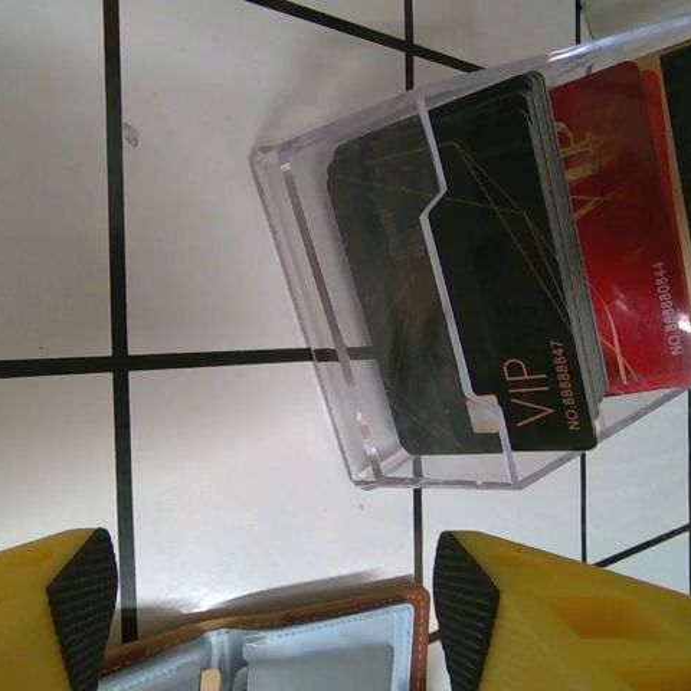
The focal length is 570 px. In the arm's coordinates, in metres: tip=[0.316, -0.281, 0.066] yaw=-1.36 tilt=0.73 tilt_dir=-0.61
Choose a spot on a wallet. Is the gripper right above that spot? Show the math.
Wallet: pixel (357, 644)
Going straight down, the gripper lands at: (145, 488)
Gap right in the picture ~ 0.060 m
Gap up in the picture ~ -0.052 m
Picture right, in the arm's axes = (cos(yaw), sin(yaw)) = (cos(-1.36), sin(-1.36)) = (0.209, -0.978)
Picture up, in the arm's axes = (-sin(yaw), cos(yaw)) = (0.978, 0.209)
Move = gap right * picture right + gap up * picture up = 0.060 * (0.209, -0.978) + (-0.052) * (0.978, 0.209) = (-0.038, -0.070) m
Target = tip + move = (0.316, -0.281) + (-0.038, -0.070) = (0.278, -0.351) m
Distance to move = sqrt((-0.038)**2 + (-0.070)**2) = 0.080 m
Lined up (within 0.02 m)? 0.080 >= 0.02, so no
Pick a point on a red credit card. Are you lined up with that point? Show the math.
Red credit card: pixel (619, 187)
Going straight down, the gripper lands at: (145, 488)
Gap right in the picture ~ 0.108 m
Gap up in the picture ~ 0.077 m
Picture right, in the arm's axes = (cos(yaw), sin(yaw)) = (cos(-1.36), sin(-1.36)) = (0.209, -0.978)
Picture up, in the arm's axes = (-sin(yaw), cos(yaw)) = (0.978, 0.209)
Move = gap right * picture right + gap up * picture up = 0.108 * (0.209, -0.978) + 0.077 * (0.978, 0.209) = (0.098, -0.090) m
Target = tip + move = (0.316, -0.281) + (0.098, -0.090) = (0.414, -0.371) m
Distance to move = sqrt(0.098**2 + (-0.090)**2) = 0.133 m
Lined up (within 0.02 m)? 0.133 >= 0.02, so no
